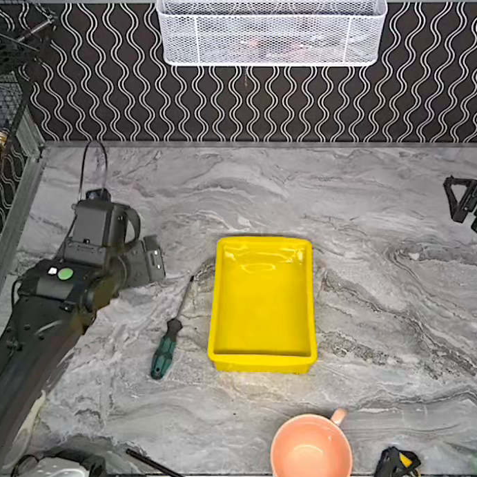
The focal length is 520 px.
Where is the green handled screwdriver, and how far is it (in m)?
(164, 353), 0.884 m
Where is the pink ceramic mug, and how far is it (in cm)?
(312, 453), 80.0 cm
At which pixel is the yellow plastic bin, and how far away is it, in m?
(264, 290), 0.984 m
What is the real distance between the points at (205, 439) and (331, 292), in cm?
34.8
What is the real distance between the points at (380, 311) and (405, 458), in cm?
25.9
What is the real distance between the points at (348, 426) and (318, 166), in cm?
57.7
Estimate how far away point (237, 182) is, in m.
1.16
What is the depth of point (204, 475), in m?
0.80
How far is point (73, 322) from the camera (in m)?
0.53
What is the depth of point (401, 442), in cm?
82.2
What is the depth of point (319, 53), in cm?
91.8
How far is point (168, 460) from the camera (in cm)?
80.8
